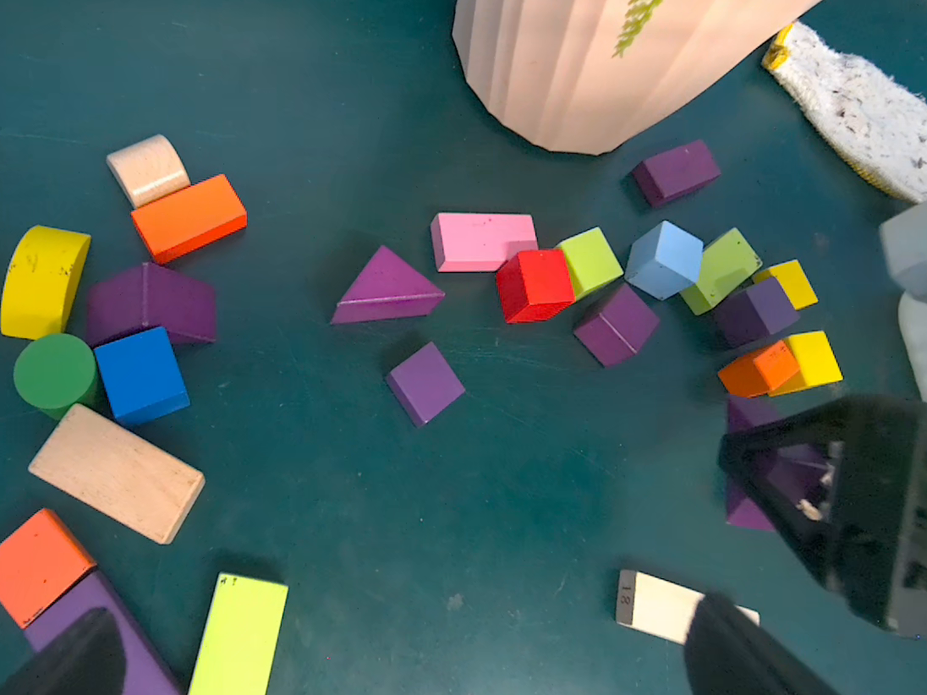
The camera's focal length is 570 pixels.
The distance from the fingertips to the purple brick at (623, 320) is 0.25 m.
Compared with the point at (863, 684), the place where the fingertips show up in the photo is higher.
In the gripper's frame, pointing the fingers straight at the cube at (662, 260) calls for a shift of 0.15 m to the right and 0.05 m down.
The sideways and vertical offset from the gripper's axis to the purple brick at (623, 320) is 0.12 m to the right and 0.07 m down.
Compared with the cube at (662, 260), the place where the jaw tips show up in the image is lower.
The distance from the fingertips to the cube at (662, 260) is 0.29 m.
